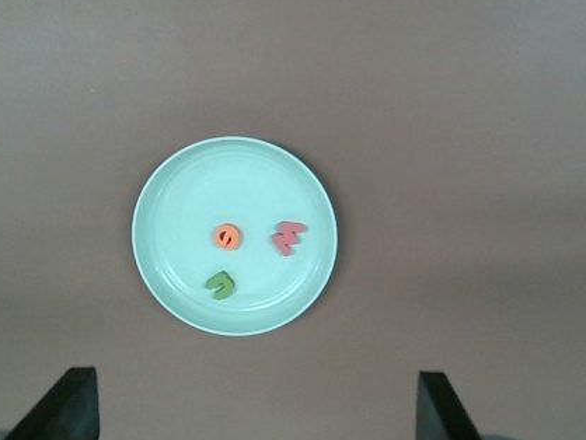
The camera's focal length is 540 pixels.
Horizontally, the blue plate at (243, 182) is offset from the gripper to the left.
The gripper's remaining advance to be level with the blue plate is 371 millimeters.
